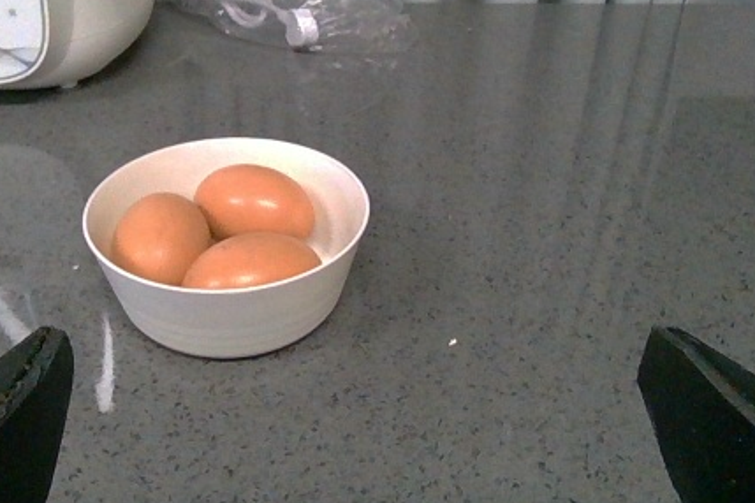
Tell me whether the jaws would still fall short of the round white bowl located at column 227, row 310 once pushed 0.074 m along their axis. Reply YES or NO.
YES.

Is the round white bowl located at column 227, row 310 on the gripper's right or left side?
left

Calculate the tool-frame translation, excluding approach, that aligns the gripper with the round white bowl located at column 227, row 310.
Left: 0.029 m / down: 0.093 m.

